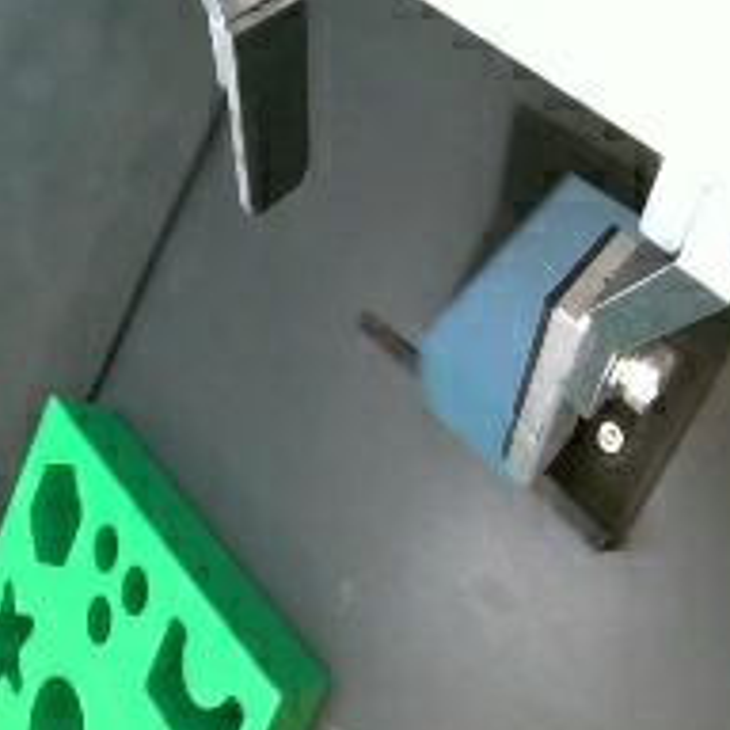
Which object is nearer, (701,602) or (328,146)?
(701,602)

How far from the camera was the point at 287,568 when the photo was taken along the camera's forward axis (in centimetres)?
34.6

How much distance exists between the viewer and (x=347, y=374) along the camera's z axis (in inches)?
13.72

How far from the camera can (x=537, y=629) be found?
0.919 ft

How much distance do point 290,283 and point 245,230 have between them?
0.165ft

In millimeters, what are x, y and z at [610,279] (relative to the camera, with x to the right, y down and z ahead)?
(44, -11, 109)

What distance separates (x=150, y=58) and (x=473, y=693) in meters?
0.356

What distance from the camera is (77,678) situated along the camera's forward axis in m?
0.342

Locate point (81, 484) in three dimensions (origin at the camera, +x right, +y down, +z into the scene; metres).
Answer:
(-0.177, 0.056, 0.364)

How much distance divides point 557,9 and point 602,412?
0.225 m

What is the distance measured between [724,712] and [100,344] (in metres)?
0.411

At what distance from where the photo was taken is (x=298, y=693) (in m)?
0.296

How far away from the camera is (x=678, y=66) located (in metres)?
0.067

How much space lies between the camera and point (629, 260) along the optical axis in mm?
106

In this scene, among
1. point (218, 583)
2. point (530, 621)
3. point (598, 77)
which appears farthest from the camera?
point (218, 583)

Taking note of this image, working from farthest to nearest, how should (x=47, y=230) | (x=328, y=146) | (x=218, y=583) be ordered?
(x=47, y=230), (x=328, y=146), (x=218, y=583)

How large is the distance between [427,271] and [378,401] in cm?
6.1

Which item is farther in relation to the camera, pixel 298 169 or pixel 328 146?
pixel 328 146

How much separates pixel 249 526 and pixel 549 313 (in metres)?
0.283

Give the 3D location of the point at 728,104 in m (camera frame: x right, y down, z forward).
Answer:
(0.038, -0.020, 0.064)

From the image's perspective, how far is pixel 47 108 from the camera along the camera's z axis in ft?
1.285

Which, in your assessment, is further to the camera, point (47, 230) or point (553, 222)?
point (47, 230)

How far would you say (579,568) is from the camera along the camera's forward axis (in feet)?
0.906
